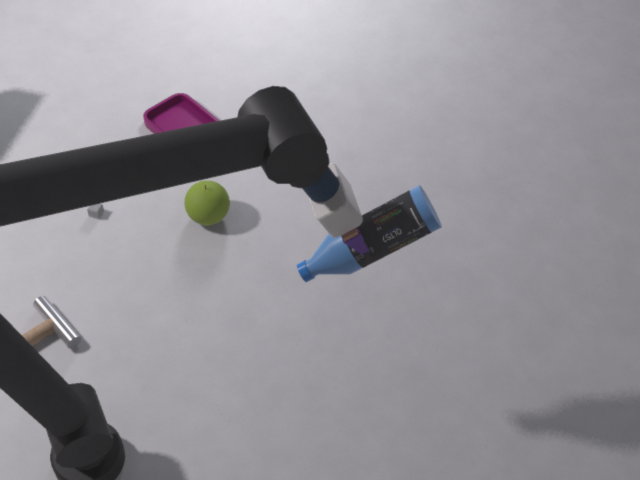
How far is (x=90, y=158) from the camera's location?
1001 mm

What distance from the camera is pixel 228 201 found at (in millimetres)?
1715

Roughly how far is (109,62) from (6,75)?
0.716ft

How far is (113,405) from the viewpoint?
4.923ft

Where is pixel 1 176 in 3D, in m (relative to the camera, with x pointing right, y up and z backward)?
(-0.327, 0.065, -0.954)

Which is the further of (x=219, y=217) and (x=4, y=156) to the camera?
(x=4, y=156)

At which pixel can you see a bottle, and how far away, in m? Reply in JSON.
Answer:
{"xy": [377, 235], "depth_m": 1.288}

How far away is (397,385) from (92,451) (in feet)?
1.65

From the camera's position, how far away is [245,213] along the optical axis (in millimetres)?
1762

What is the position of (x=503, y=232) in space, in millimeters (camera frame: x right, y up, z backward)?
(346, 14, -1748)

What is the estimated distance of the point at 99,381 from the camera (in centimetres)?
152.7

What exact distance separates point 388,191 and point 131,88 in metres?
0.60

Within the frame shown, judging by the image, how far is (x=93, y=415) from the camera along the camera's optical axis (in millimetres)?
1324

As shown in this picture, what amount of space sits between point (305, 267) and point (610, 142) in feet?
2.87

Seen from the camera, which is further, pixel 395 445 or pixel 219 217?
pixel 219 217

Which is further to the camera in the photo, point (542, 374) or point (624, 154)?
point (624, 154)

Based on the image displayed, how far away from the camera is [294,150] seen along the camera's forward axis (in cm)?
110.9

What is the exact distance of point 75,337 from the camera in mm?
1551
